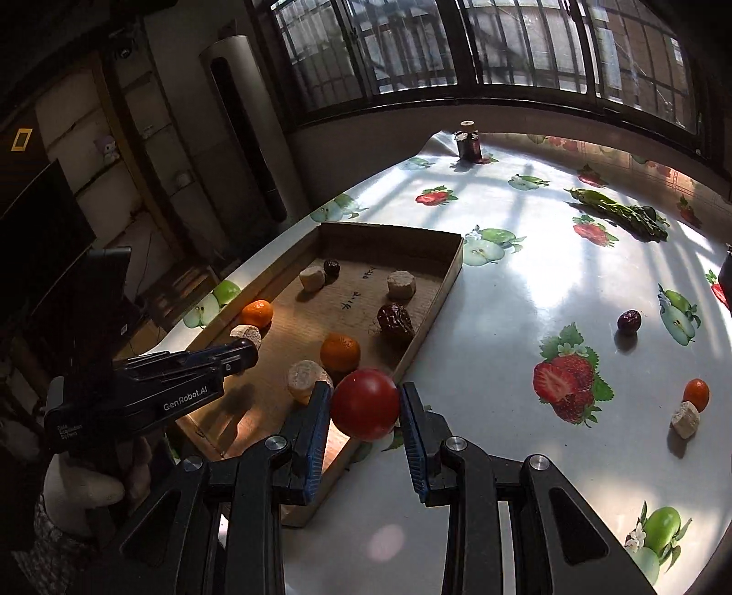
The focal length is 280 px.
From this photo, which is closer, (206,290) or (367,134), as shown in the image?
(206,290)

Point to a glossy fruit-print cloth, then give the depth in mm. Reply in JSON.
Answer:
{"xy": [526, 284], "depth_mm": 248}

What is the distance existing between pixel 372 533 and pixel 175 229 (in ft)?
6.762

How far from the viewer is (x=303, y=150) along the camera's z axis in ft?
5.693

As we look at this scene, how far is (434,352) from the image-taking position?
22.5 cm

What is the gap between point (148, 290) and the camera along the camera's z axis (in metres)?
1.603

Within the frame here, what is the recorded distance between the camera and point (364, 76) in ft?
3.942

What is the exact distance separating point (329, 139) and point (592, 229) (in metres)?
1.714

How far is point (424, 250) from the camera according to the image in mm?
306

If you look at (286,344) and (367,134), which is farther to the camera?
(367,134)

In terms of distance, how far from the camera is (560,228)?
29.7cm

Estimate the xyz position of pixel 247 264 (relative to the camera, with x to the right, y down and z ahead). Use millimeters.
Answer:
(-164, -74, 376)

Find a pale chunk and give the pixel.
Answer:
[685, 419]

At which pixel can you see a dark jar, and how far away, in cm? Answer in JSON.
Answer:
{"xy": [467, 137], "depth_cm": 52.0}

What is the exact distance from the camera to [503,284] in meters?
0.258

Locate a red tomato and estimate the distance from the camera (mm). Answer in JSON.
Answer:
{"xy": [365, 403], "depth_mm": 105}

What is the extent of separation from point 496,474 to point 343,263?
12.18 inches

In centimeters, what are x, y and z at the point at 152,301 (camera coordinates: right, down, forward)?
(-106.0, -7.2, 113.3)

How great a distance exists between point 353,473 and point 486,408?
0.338ft

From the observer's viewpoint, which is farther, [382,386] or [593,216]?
[593,216]

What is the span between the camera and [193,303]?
108.3cm

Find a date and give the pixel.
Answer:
[629,321]
